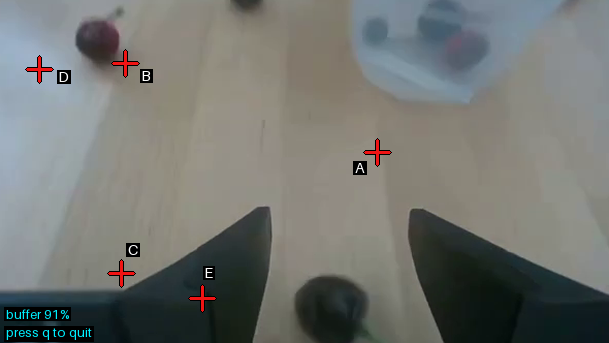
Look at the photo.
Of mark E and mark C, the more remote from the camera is mark C.
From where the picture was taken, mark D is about 19.6cm away.
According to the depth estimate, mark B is 19.9cm from the camera.
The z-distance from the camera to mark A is 16.8cm.
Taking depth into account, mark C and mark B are 12.5cm apart.
